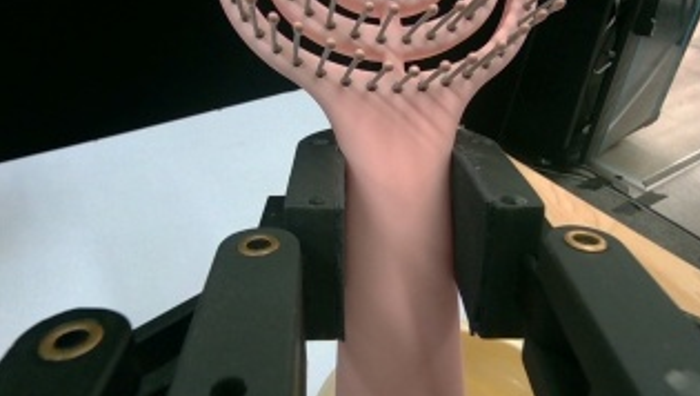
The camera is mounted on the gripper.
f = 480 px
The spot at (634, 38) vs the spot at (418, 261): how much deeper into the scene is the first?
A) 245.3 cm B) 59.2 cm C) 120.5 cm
C) 120.5 cm

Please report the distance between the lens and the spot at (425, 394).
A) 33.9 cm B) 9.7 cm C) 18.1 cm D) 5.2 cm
B) 9.7 cm

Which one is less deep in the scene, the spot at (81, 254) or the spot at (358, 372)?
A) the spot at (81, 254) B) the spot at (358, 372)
B) the spot at (358, 372)

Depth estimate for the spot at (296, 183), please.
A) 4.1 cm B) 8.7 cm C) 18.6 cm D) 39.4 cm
B) 8.7 cm

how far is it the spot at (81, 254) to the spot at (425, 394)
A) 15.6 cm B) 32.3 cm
B) 32.3 cm

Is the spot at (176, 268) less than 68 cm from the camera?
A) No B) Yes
B) Yes

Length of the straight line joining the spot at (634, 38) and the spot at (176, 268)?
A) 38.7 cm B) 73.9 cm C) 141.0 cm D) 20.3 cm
C) 141.0 cm

